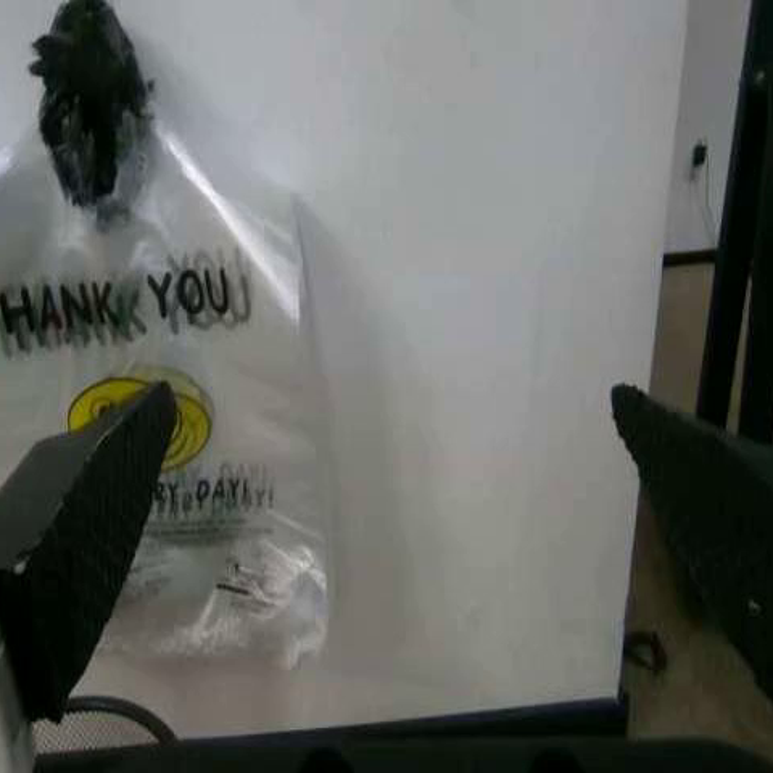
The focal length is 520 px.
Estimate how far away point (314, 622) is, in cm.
45.7
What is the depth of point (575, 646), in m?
0.60
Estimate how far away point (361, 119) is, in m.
0.46
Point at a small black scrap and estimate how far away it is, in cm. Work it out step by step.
Position in the image: (92, 116)
Endpoints: (39, 119), (143, 79)
Size in pixels = sqrt((143 - 39)^2 + (119 - 79)^2) = 111 px
Physical size: about 8.5 cm
Depth = focal length * physical size / size in pixels = 520 * 8.5 / 111 = 39.8 cm
